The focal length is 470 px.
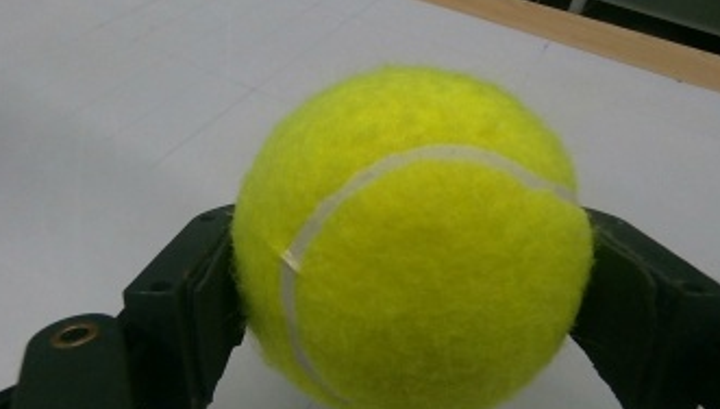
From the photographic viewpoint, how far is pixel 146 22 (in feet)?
0.969

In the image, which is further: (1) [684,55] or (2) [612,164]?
(1) [684,55]

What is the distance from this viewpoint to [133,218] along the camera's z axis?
18.9 cm

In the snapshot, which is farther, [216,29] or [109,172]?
[216,29]

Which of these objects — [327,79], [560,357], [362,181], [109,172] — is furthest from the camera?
[327,79]

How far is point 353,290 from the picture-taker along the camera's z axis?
55 millimetres

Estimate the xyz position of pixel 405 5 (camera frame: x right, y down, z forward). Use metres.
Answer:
(0.032, -0.137, 0.330)

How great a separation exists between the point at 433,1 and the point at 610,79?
147 mm

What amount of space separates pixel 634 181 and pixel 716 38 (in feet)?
4.536

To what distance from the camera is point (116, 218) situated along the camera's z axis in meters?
0.189

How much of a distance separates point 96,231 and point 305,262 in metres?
0.160

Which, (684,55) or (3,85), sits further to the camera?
(684,55)

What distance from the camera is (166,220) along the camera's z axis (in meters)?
0.189

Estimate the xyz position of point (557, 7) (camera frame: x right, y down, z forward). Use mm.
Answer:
(580, -575, 1396)

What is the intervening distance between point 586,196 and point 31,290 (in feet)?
0.737

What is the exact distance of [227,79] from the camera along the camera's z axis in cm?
25.9

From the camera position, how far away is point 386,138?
2.30 inches

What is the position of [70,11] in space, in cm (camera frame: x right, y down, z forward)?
(-18.1, -12.0, 30.0)

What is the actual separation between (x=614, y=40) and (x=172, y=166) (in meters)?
0.318

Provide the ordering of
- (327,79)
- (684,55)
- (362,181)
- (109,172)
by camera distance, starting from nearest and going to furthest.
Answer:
(362,181) → (109,172) → (327,79) → (684,55)

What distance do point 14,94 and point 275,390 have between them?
209 millimetres

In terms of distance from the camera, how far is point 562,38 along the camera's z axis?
1.109 ft

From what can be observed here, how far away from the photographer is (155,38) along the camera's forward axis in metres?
0.284
